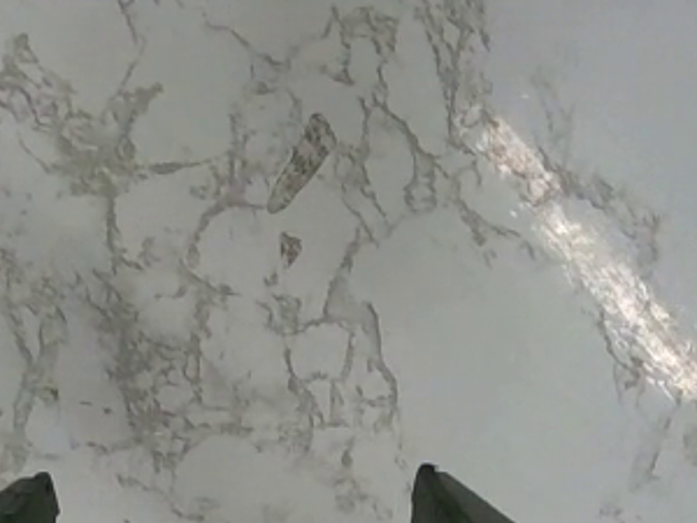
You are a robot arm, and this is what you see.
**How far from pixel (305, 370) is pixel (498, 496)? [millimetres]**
65

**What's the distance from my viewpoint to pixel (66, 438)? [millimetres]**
234

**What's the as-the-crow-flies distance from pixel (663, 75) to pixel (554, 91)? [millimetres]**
28

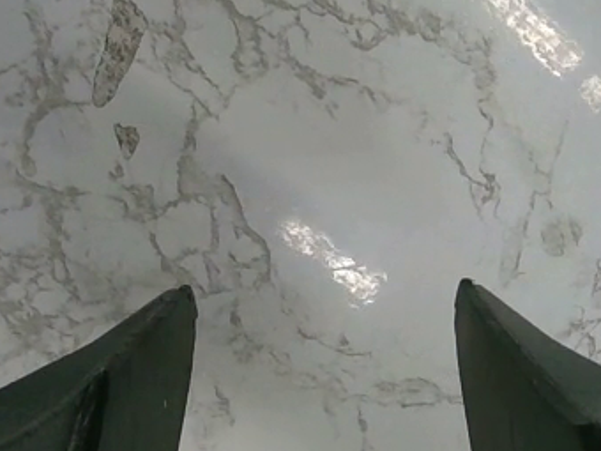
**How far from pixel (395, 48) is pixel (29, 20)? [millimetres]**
88

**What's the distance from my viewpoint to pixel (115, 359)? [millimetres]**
101

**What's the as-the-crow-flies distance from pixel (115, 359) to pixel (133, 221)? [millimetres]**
85

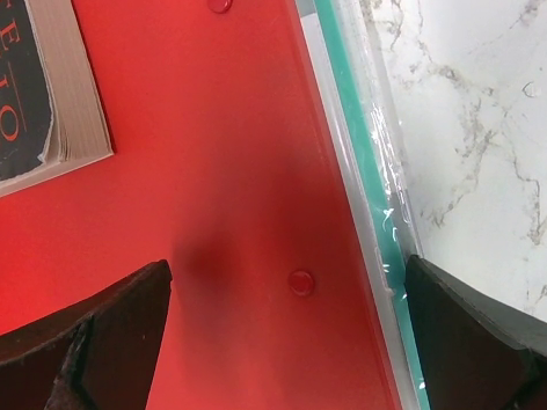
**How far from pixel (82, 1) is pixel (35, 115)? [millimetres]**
44

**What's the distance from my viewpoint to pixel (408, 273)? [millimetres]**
144

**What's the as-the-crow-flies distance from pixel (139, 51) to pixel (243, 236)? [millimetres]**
72

